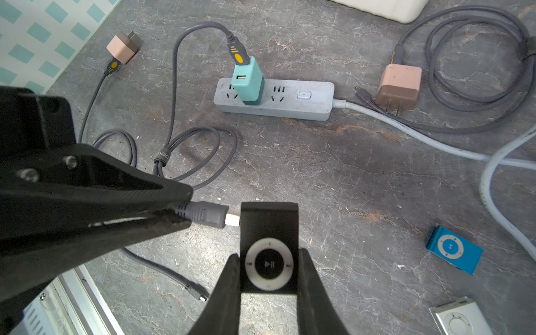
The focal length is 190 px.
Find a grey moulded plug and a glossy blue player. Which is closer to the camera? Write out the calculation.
Grey moulded plug: pixel (207, 216), depth ≈ 9.4 cm
Glossy blue player: pixel (454, 249), depth ≈ 19.6 cm
Depths: 9.4 < 19.6
Answer: grey moulded plug
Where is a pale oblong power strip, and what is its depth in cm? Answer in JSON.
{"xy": [289, 101], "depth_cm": 25.9}
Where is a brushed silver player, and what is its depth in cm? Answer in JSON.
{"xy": [455, 318], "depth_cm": 18.5}
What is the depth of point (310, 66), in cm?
29.5
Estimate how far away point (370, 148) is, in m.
0.248
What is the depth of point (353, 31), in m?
0.292
